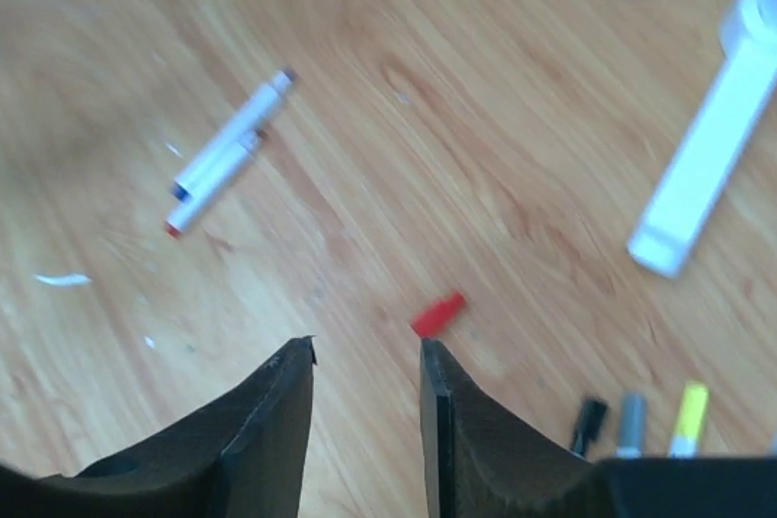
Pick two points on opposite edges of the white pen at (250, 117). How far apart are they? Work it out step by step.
Physical span ~ 11.2 cm
Opposite edges: (177, 196), (293, 72)
Span in the image = sqrt((293 - 177)**2 + (196 - 72)**2) = 170 px
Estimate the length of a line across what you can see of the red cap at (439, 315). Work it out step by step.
Physical span ~ 3.4 cm
Opposite edges: (417, 333), (463, 296)
Span in the image = sqrt((463 - 417)**2 + (333 - 296)**2) = 59 px
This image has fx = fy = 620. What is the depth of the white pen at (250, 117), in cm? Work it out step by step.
Depth = focal length * physical span / span in the image = 620 * 11.2 / 170 = 40.8 cm
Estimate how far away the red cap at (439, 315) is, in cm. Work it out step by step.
Depth = focal length * physical span / span in the image = 620 * 3.4 / 59 = 35.7 cm
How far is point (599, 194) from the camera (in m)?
0.376
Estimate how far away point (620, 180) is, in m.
0.377
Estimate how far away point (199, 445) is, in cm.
8.4
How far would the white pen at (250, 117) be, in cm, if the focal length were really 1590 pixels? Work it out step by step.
Depth = focal length * physical span / span in the image = 1590 * 11.2 / 170 = 104.8 cm
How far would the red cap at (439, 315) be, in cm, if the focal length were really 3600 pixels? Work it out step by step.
Depth = focal length * physical span / span in the image = 3600 * 3.4 / 59 = 207.5 cm
